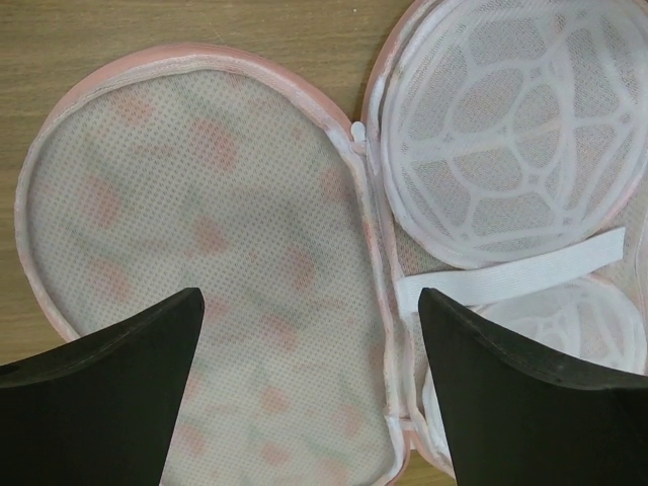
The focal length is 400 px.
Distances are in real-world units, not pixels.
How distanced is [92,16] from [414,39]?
0.511 feet

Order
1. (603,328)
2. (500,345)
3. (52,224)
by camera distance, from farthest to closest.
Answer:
(603,328), (52,224), (500,345)

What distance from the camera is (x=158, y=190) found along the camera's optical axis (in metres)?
0.217

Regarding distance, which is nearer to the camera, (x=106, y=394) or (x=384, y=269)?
(x=106, y=394)

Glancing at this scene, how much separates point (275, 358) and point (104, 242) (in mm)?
123

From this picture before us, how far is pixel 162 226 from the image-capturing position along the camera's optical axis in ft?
0.731

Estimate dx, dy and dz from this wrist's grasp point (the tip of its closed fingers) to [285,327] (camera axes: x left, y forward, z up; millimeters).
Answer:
(19, 97, -31)

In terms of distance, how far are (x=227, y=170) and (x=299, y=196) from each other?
1.64 inches

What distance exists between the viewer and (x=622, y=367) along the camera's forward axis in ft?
0.895

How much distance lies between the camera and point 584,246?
22.5 centimetres

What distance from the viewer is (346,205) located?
0.745ft

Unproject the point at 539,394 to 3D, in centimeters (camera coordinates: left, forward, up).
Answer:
(-3.6, 6.7, -2.5)

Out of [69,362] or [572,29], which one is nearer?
[69,362]

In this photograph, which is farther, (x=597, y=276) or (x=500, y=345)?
(x=597, y=276)

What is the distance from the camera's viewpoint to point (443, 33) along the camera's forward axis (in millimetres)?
185

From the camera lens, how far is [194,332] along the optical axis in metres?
0.143

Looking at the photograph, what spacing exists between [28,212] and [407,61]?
214 millimetres

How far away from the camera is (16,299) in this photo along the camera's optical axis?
0.227 m

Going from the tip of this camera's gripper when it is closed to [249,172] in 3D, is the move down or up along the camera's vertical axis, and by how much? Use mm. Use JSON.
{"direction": "up", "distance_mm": 60}

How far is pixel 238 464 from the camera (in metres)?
0.274

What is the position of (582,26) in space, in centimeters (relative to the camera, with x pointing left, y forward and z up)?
(-12.7, 19.5, 11.0)

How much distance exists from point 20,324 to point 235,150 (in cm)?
16.5

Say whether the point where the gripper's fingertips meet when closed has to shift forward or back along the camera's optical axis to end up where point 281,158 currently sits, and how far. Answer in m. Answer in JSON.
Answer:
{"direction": "forward", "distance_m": 0.068}

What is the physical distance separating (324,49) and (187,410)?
234 mm

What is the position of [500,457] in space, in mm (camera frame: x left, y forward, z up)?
(-37, 82, -44)

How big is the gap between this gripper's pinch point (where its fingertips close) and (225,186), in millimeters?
101

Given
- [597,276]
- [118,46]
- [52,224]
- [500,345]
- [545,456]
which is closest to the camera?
[545,456]
